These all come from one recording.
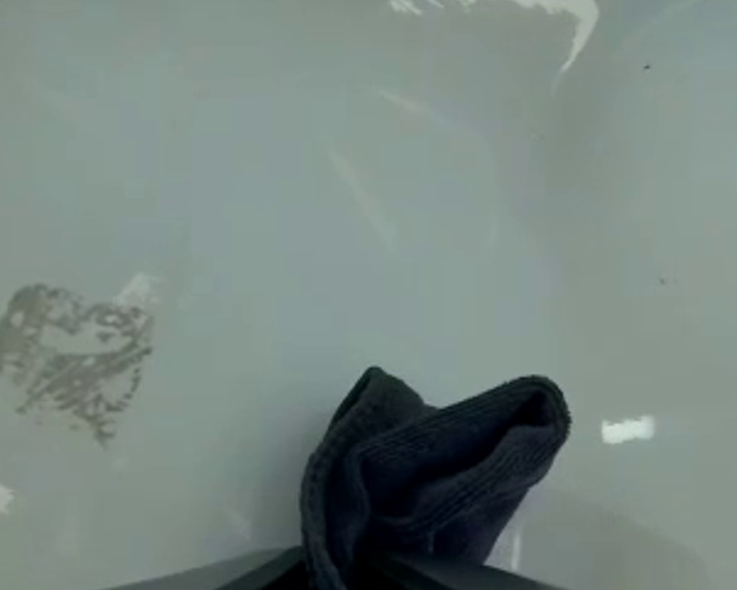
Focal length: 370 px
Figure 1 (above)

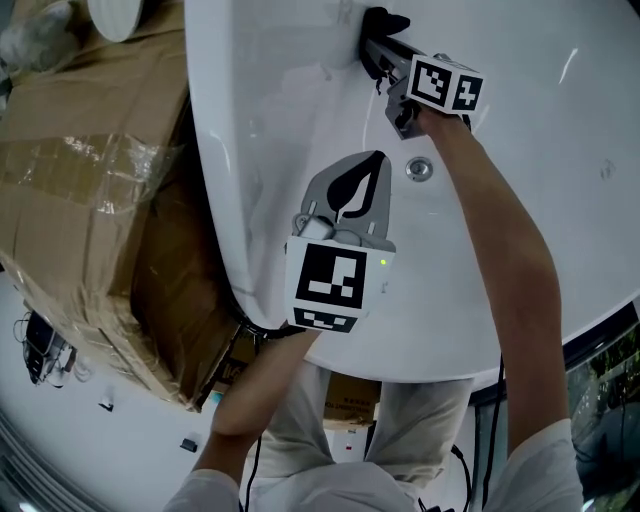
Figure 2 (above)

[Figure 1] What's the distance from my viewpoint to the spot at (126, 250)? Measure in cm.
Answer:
About 13.3 centimetres from the camera.
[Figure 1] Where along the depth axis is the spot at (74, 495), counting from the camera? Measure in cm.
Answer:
Somewhere near 8.4 centimetres.
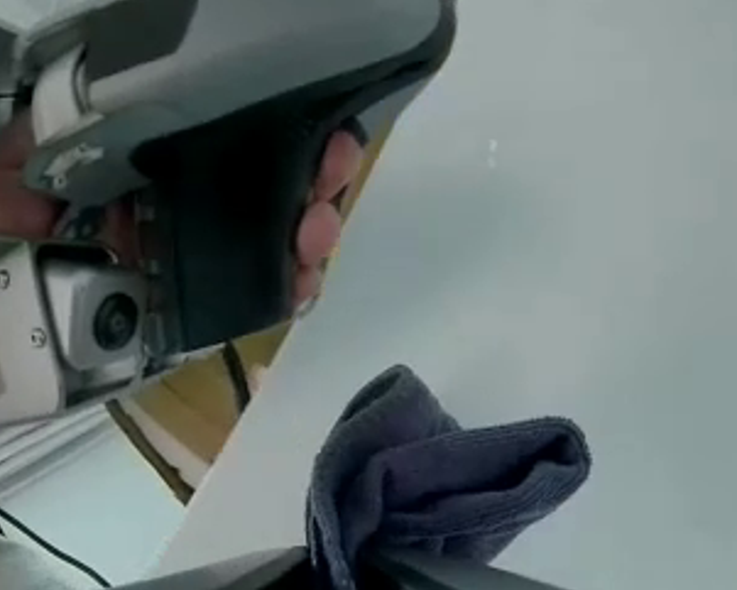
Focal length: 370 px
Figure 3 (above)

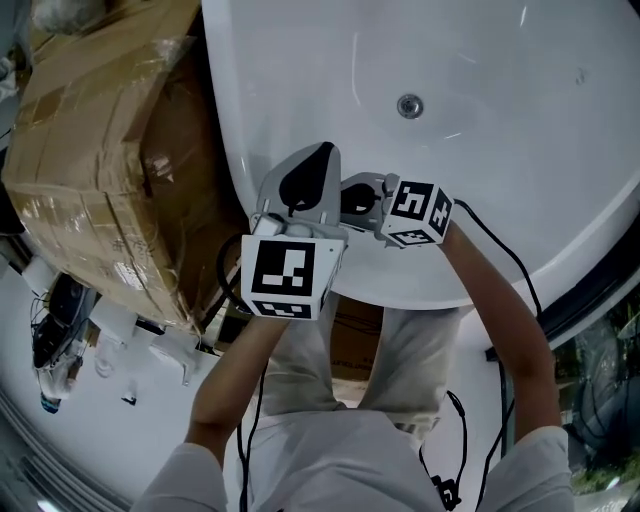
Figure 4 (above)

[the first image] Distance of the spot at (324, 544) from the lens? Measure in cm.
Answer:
The depth is 8.1 centimetres.
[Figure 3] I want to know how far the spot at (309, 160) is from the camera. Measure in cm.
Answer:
That's 11.9 centimetres.
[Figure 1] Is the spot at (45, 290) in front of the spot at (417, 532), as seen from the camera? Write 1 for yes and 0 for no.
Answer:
0
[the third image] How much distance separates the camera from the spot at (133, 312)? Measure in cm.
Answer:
The depth is 11.4 centimetres.
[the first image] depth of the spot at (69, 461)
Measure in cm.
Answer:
8.9 centimetres or so.
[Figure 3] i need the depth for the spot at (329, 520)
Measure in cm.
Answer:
Looks like 6.7 centimetres.
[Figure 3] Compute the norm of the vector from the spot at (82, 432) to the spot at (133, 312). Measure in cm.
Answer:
Straight line: 406.9 centimetres.
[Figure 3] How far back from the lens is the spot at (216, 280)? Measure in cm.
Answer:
12.3 centimetres from the camera.
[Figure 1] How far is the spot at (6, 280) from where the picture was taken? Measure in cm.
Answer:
Depth: 10.6 centimetres.
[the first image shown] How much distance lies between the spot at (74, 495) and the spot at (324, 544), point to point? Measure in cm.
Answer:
Roughly 8.2 centimetres.
